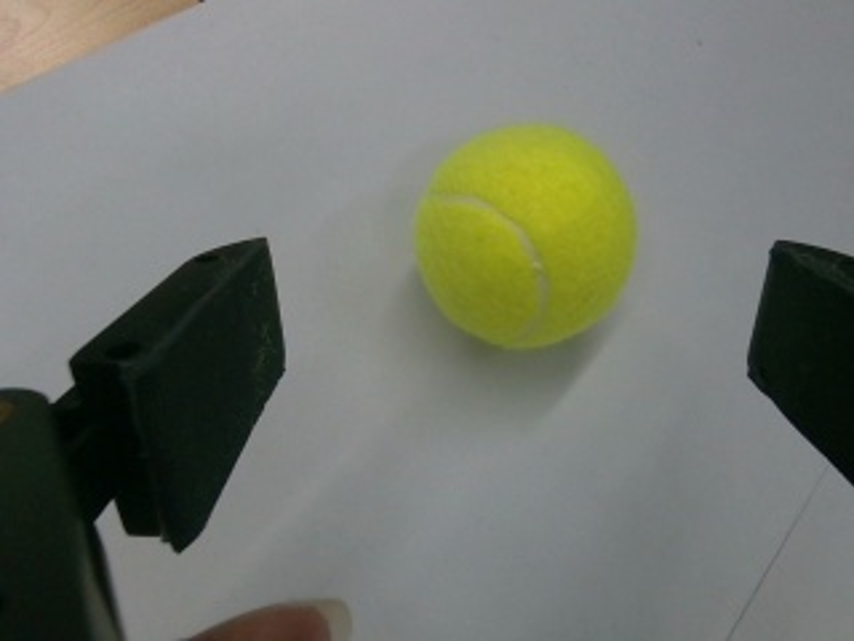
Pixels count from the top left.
### how wide would u say the tennis ball is
(in cm) Answer in a sentence.
The real-world width of the tennis ball is close to 6.2 cm.

### Estimate depth: the tennis ball. (in cm) Answer in a sentence.
The tennis ball lies at roughly 14.8 cm from the camera.

